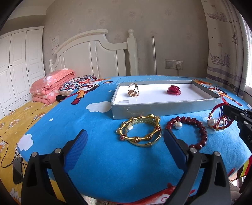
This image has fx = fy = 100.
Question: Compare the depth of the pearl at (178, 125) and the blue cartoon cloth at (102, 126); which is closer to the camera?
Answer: the pearl

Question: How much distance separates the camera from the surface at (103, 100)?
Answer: 29.1 centimeters

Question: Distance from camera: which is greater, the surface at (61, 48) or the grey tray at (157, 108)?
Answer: the surface at (61, 48)

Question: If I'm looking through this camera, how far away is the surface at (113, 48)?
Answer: 85.6 centimeters

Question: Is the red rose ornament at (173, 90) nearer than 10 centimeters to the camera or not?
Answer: no

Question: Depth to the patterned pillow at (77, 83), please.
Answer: 67.9 centimeters

